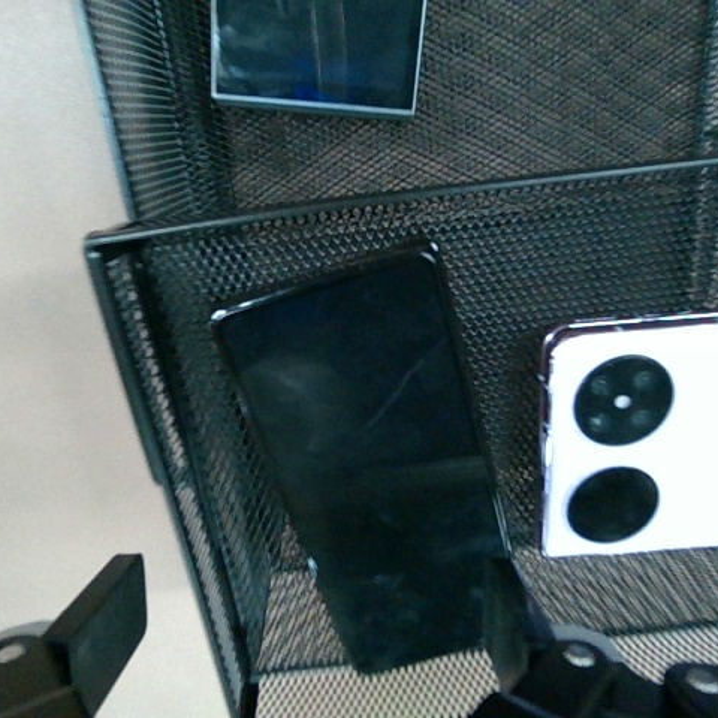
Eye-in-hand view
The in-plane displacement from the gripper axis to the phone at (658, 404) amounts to 10.7 cm right and 4.3 cm up.
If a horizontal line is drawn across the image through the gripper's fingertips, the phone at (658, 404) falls above it.
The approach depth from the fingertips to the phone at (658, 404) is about 2.3 cm.
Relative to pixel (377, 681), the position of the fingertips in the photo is higher.
